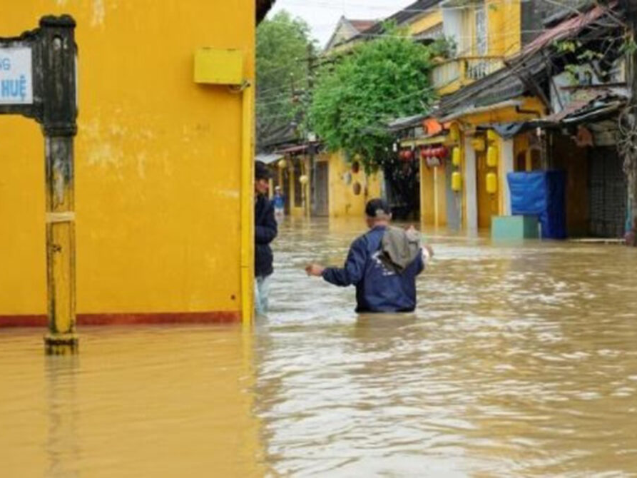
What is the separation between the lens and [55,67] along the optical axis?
9435 mm

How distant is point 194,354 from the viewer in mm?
9859

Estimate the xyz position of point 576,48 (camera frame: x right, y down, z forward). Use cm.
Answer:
(510, -378, 2663)

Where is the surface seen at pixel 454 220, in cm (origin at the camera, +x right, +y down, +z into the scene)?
(403, -56, 3992)

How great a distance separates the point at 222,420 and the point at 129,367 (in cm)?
215

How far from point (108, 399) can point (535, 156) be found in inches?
1051

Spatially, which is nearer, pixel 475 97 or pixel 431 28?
pixel 475 97

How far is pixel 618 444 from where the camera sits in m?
6.46

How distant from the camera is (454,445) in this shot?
6.45 m

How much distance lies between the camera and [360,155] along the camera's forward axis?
150 ft

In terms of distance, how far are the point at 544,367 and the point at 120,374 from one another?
2844 mm

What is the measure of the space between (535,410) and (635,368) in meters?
1.87

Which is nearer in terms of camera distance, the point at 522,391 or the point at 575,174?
the point at 522,391

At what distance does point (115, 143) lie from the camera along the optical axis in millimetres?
11569

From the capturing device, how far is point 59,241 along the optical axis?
371 inches

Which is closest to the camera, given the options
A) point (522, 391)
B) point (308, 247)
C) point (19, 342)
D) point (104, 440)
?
point (104, 440)

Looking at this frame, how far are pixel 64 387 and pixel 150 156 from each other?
12.0ft

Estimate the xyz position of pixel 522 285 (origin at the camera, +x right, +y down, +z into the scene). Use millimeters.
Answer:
(2504, 565, 16494)

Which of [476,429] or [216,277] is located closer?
[476,429]

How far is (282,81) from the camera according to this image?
71922 millimetres

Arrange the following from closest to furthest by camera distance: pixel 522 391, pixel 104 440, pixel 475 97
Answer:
1. pixel 104 440
2. pixel 522 391
3. pixel 475 97

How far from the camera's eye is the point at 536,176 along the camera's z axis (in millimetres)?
29815

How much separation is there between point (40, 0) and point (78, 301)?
8.46ft
